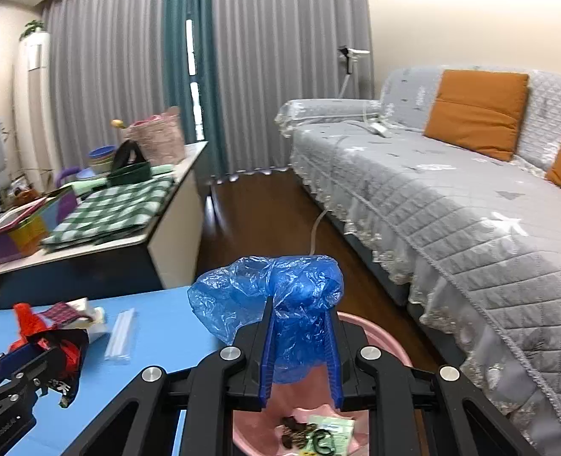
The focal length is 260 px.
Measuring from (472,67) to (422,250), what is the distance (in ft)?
3.581

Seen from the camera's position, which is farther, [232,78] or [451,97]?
[232,78]

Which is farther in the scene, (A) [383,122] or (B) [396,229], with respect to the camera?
(A) [383,122]

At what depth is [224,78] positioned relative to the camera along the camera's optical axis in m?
1.839

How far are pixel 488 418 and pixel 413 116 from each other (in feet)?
5.320

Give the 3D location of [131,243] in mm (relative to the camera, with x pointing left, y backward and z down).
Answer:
(234, -361, 22)

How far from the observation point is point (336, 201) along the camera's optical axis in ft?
3.232

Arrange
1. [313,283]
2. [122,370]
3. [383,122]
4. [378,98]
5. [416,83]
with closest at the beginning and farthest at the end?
[313,283]
[122,370]
[416,83]
[383,122]
[378,98]

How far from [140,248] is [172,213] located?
7.48 inches

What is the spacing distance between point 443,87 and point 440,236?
3.162 ft

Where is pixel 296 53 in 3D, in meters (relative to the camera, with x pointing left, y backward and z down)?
(-0.105, -1.844, -1.472)

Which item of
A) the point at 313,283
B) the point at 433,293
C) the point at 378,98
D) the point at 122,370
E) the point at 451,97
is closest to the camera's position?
the point at 313,283

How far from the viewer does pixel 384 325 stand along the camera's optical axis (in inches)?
25.85

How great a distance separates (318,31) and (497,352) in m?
2.418

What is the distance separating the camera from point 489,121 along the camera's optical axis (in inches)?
27.43

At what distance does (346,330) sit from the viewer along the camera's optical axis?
87 millimetres

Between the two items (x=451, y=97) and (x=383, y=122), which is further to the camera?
(x=383, y=122)

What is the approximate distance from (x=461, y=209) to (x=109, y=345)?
608 millimetres

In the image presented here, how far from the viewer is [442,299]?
0.436m

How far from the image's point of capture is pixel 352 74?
182.8cm

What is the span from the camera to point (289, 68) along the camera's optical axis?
1.895 metres

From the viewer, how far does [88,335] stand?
0.273m

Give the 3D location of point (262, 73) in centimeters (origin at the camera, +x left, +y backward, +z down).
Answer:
(16.5, -187.9, -127.1)
